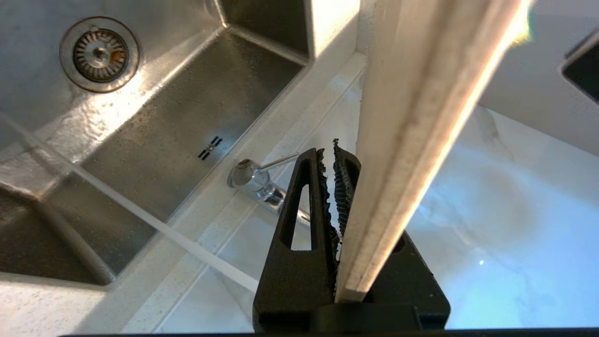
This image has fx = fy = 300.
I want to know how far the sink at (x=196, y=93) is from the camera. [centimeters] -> 56.0 centimeters.
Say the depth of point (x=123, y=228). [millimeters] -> 466 millimeters.
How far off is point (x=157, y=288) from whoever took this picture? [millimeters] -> 500 millimeters.
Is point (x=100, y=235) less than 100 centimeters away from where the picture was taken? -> Yes.
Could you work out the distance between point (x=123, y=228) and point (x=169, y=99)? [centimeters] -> 24.1 centimeters.
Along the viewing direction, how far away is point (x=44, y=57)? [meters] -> 0.406 meters.
